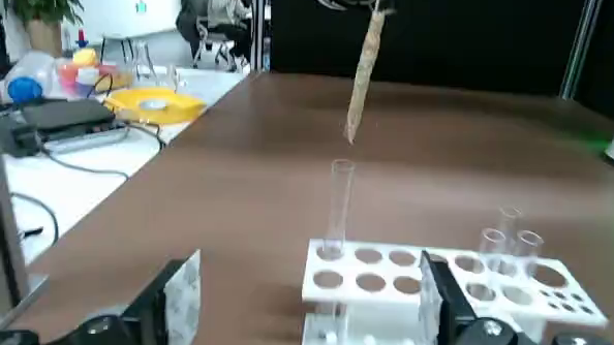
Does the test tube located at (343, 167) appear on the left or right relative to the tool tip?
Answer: Right, no doubt.
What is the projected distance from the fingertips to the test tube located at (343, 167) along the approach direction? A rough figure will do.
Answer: That'd be 7 inches.
